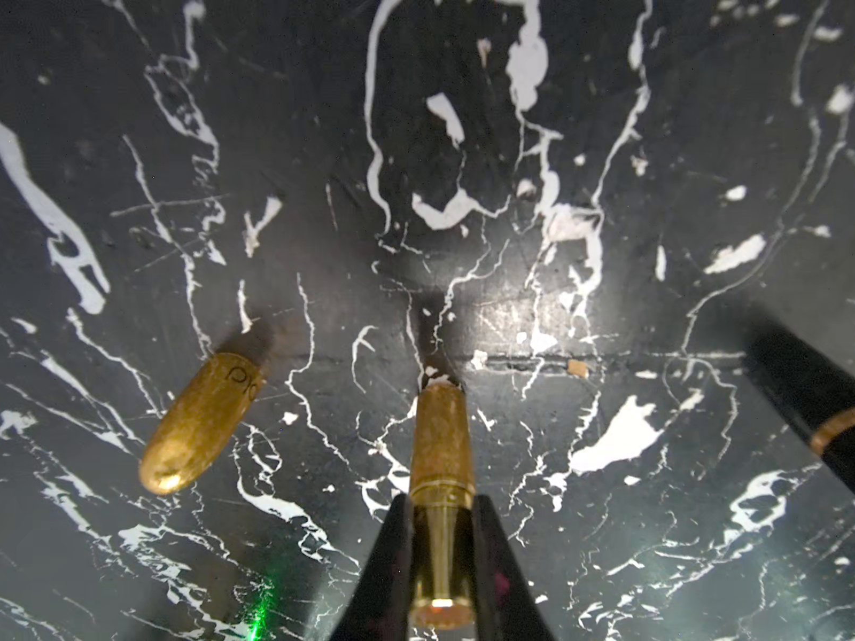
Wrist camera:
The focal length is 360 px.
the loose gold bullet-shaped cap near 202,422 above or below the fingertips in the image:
above
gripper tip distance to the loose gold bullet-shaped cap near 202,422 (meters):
0.073
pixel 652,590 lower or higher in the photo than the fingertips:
lower
